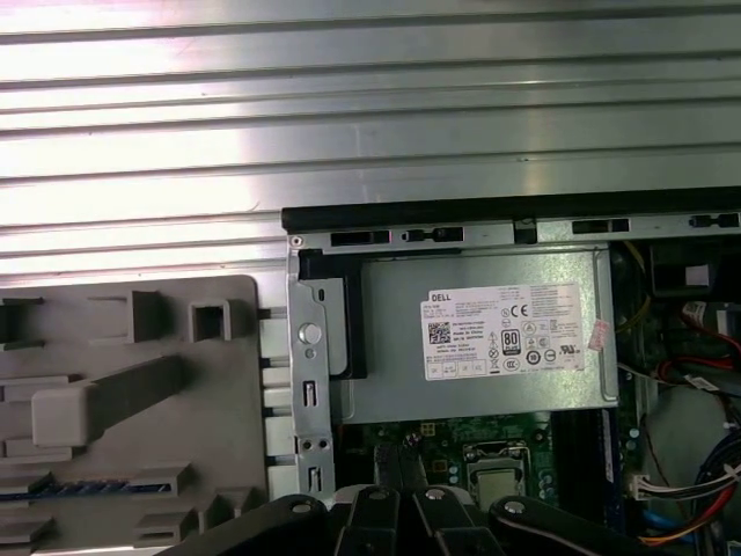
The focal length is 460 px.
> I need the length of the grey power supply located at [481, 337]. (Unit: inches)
4
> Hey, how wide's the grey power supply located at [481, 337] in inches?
3
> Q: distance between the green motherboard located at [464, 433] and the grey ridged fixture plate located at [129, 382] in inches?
10
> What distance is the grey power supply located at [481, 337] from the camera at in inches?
9
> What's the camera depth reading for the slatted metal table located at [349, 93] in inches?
15
